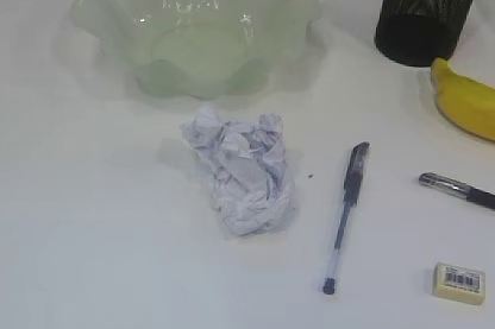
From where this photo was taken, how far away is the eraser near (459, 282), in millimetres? ~398 mm.
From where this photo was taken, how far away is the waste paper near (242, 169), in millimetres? ~420 mm.
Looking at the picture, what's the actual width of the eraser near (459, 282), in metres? ~0.023 m.
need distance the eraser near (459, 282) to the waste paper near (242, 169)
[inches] ~6.6 in.
